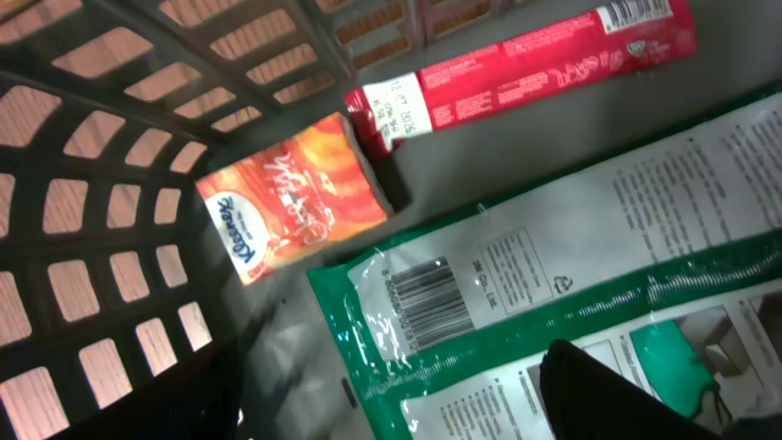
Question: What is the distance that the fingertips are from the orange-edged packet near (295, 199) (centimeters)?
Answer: 9.2 cm

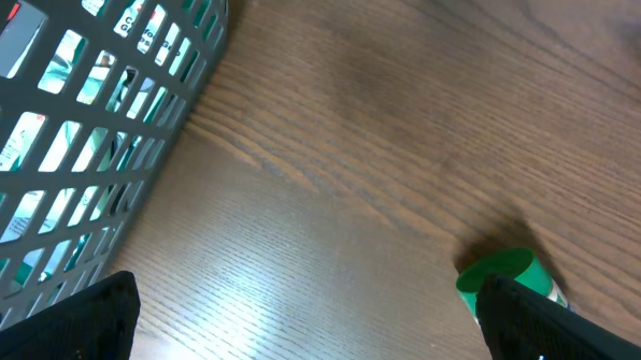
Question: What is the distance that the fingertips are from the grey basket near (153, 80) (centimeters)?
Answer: 18.9 cm

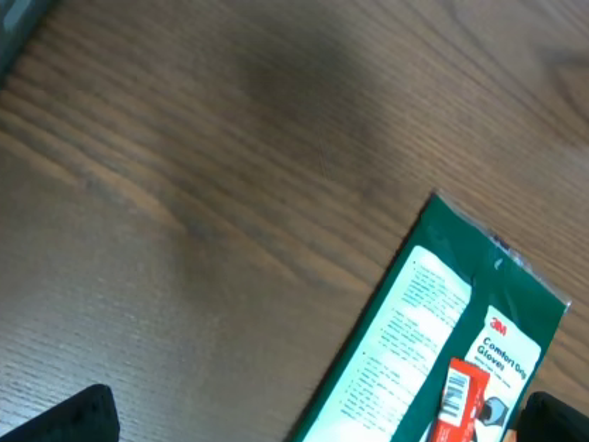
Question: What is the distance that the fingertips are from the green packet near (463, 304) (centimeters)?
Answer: 23.7 cm

